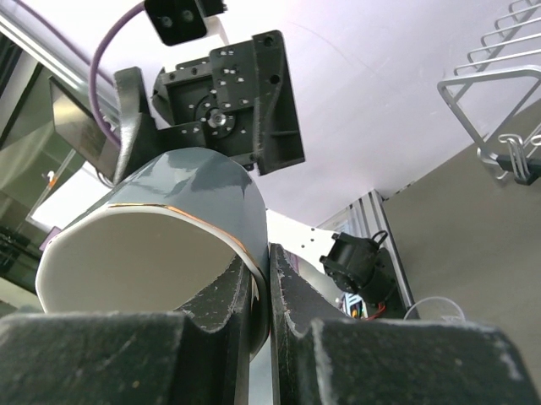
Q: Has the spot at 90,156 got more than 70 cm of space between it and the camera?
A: yes
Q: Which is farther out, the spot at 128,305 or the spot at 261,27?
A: spot at 261,27
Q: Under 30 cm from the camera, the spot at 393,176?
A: no
